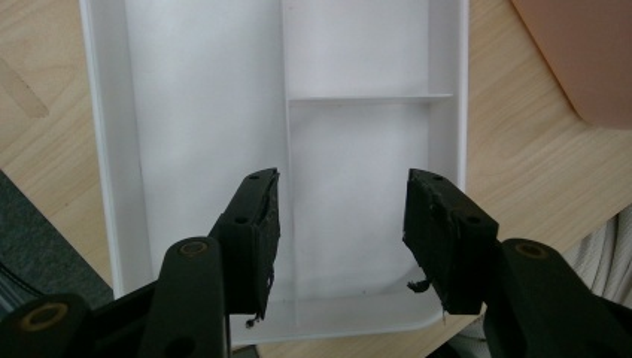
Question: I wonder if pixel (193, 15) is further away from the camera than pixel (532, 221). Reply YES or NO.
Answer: NO.

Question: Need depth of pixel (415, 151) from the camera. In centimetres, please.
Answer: Depth: 16.9 cm.

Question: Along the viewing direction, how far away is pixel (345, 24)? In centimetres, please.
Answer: Depth: 15.8 cm.

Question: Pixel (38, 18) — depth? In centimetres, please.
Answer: 14.7 cm or so.

